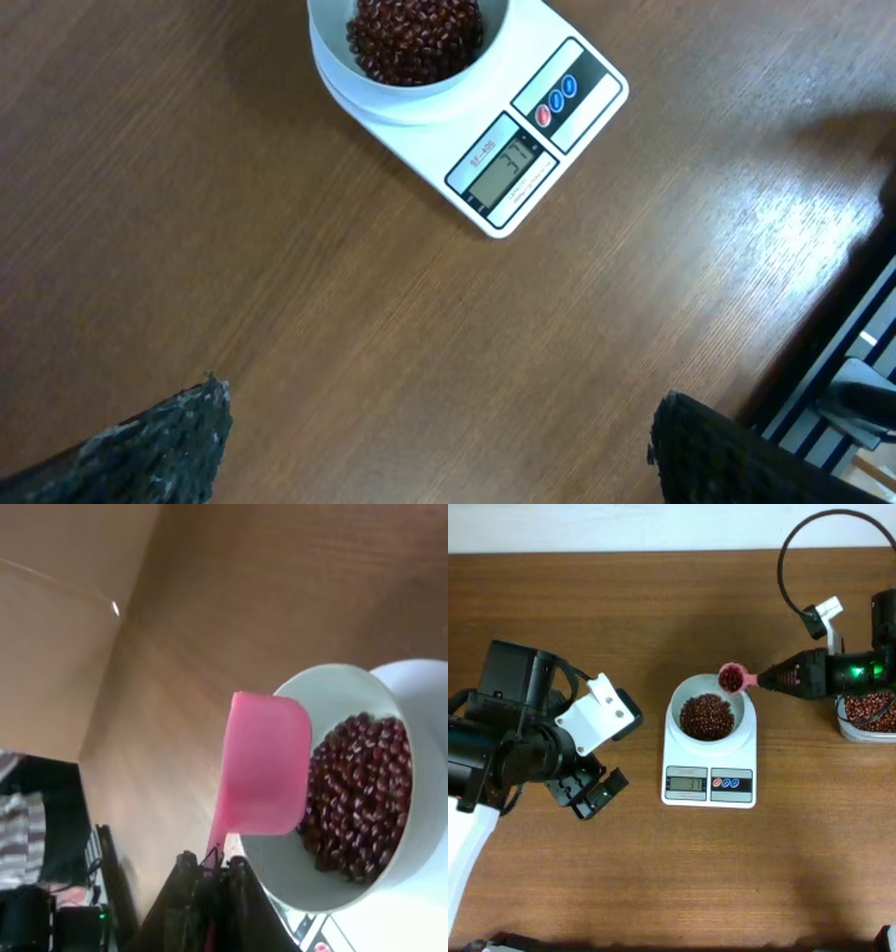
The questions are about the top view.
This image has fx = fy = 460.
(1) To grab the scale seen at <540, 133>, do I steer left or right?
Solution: Right
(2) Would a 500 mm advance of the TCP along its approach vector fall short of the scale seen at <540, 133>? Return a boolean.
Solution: False
